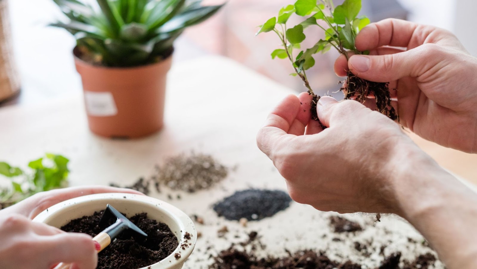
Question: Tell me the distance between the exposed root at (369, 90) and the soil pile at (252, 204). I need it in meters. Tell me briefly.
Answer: Around 0.183 m.

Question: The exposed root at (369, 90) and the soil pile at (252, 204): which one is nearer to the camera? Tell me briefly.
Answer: Looks like the exposed root.

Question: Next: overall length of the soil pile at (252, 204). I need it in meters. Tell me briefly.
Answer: Around 0.083 m, longest side.

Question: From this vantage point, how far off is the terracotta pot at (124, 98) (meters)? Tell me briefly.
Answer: Roughly 0.810 m.

